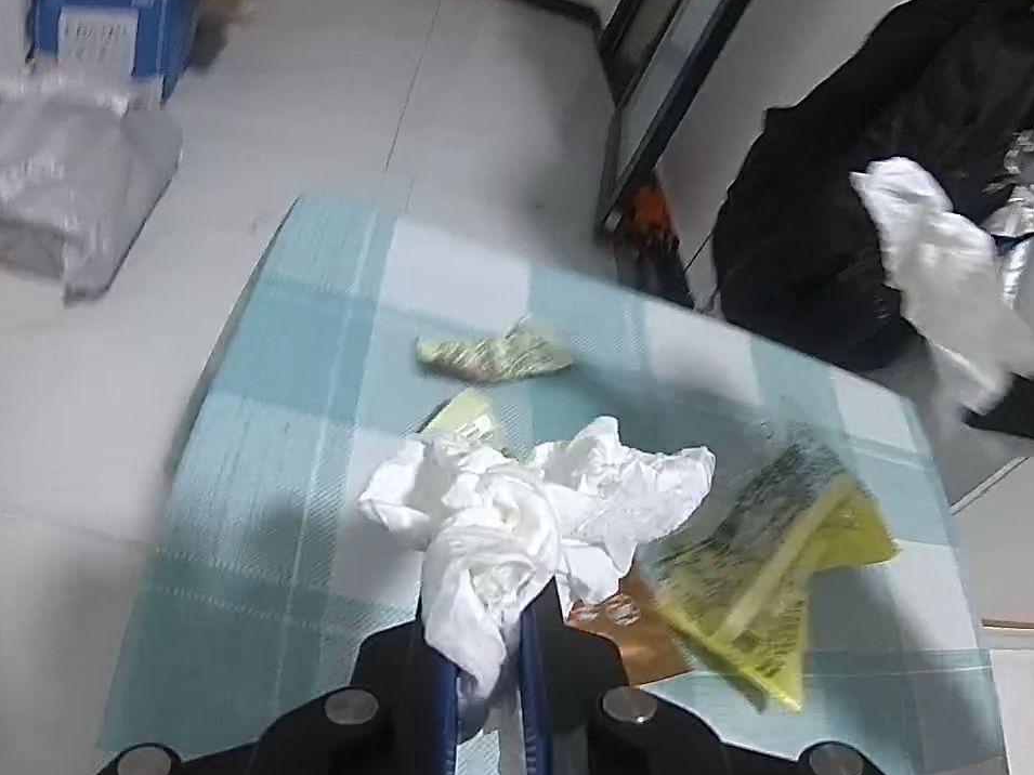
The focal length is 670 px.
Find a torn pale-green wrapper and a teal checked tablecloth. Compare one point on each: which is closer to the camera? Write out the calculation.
Torn pale-green wrapper: at (496, 355), depth ~ 28.7 cm
Teal checked tablecloth: at (290, 458), depth ~ 23.9 cm
Comparison: 23.9 < 28.7
Closer: teal checked tablecloth
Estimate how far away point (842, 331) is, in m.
0.527
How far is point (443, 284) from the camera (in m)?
0.321
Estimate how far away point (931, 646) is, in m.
0.287
